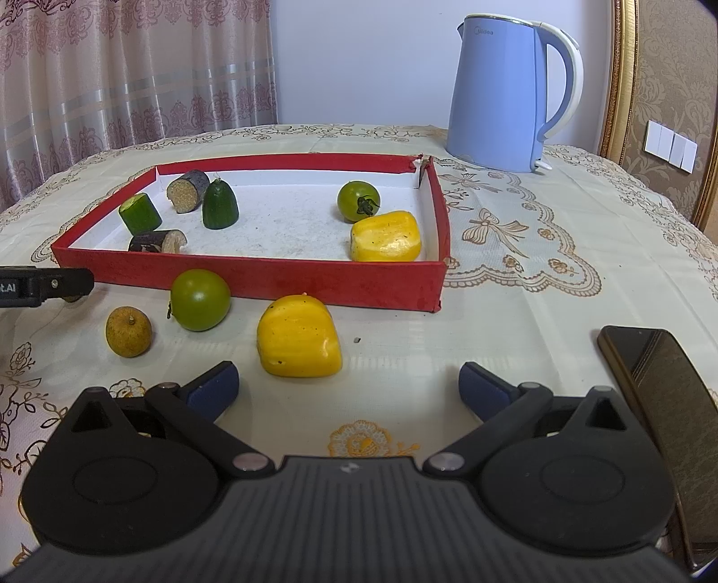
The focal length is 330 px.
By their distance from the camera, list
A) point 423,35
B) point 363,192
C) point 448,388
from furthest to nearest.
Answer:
point 423,35
point 363,192
point 448,388

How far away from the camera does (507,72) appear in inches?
13.42

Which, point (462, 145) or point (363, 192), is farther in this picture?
point (462, 145)

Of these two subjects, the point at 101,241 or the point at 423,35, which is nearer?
the point at 101,241

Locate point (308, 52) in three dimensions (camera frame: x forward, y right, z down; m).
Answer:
(1.066, -0.158, -0.900)

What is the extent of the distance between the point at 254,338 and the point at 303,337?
40mm

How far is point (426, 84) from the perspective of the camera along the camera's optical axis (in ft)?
3.209

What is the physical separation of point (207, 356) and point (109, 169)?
0.564 metres

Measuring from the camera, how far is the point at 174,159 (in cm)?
47.3

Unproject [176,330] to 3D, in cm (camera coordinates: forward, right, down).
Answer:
(17.5, -10.0, 2.7)

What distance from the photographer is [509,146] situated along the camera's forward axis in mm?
396

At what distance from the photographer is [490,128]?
0.394m

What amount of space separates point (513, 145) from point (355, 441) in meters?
0.433

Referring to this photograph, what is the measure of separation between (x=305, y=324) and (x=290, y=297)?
21mm

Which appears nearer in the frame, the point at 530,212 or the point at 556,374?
the point at 556,374

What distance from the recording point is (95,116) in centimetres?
68.5

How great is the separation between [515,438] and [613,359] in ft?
0.456

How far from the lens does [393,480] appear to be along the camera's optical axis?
5.2 centimetres

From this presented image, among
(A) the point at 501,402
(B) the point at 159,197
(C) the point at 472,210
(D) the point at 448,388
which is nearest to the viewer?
(A) the point at 501,402

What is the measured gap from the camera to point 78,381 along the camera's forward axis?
0.451 ft

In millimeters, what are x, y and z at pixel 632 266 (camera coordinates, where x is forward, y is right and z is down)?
(230, 266, -16)

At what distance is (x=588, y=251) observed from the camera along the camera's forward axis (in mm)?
247

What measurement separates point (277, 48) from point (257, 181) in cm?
116.3
